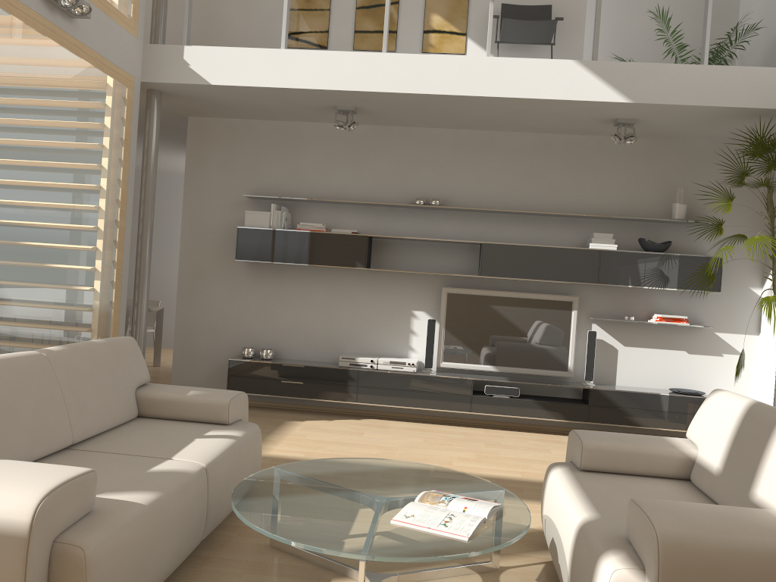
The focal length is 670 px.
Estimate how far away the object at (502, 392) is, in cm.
593.1
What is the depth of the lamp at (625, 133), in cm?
549.9
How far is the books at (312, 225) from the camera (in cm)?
616.0
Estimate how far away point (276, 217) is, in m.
6.206
